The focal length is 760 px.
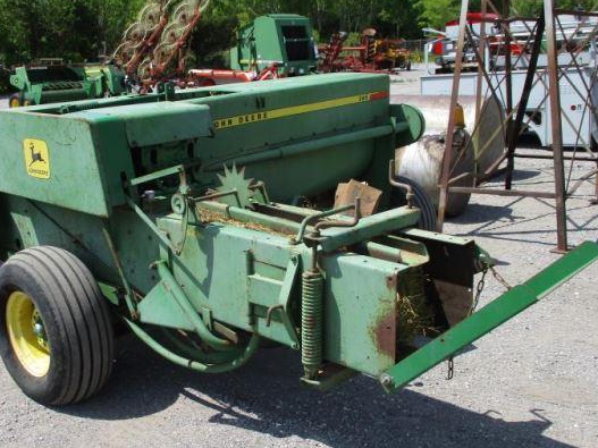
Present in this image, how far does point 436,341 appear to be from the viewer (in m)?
3.05

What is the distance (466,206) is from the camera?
8.73 meters

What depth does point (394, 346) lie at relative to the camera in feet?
9.99

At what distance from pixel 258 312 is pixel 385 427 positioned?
105cm

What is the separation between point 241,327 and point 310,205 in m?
2.11

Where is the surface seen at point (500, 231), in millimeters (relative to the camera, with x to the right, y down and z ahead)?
(2030, 80, 7878)

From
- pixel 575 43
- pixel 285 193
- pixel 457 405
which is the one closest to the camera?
pixel 457 405

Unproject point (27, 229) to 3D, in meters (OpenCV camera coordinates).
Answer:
(-1.71, 0.04, 4.71)

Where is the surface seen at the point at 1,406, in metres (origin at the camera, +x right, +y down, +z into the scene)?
(-1.71, 1.06, 4.30)

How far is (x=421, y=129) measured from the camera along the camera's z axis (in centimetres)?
603

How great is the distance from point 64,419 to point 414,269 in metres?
2.13

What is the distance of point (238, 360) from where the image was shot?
12.2ft

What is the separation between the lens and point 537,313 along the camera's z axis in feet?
18.4

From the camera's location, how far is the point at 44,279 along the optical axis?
4045 millimetres

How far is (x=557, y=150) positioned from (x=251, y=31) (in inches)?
407

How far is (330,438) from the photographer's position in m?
3.90

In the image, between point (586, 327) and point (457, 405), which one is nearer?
point (457, 405)

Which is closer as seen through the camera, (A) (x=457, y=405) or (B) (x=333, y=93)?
(A) (x=457, y=405)

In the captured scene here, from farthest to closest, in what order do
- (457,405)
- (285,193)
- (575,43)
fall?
(575,43) > (285,193) > (457,405)

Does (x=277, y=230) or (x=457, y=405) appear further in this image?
(x=457, y=405)

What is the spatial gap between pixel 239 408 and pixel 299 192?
176 centimetres

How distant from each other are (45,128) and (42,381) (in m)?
1.41

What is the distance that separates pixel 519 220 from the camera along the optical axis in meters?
8.33
